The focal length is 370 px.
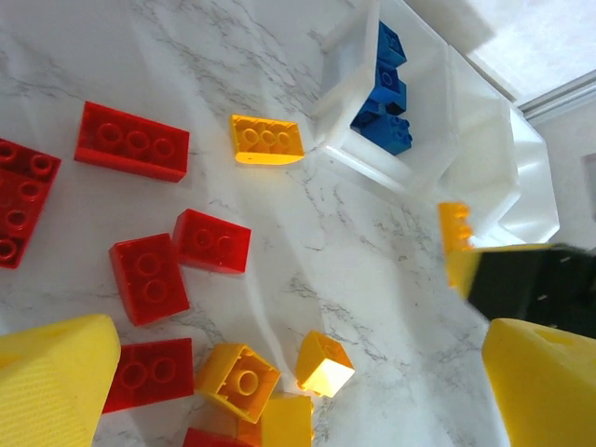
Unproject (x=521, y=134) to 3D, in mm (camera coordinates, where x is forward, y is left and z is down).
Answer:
(498, -309, -120)

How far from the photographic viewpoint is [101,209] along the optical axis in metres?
0.223

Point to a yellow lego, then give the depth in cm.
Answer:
(455, 240), 26.9 cm

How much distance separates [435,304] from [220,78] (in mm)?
317

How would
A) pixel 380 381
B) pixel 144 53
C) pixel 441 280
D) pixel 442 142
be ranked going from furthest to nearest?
pixel 441 280 > pixel 442 142 > pixel 380 381 > pixel 144 53

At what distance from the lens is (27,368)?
64mm

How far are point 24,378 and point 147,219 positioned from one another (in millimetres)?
186

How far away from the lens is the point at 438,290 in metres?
0.410

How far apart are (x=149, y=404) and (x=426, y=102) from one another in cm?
37.0

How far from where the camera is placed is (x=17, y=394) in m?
0.060

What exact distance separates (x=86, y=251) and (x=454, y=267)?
24.1 centimetres

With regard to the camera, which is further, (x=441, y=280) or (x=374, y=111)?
(x=441, y=280)

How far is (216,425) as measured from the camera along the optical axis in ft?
0.758

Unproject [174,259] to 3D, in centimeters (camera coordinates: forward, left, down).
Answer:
(21.8, 7.3, 2.2)

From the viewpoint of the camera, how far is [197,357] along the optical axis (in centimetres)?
23.5

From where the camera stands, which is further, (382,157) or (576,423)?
(382,157)

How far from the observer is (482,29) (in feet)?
1.977

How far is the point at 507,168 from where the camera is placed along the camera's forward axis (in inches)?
16.58
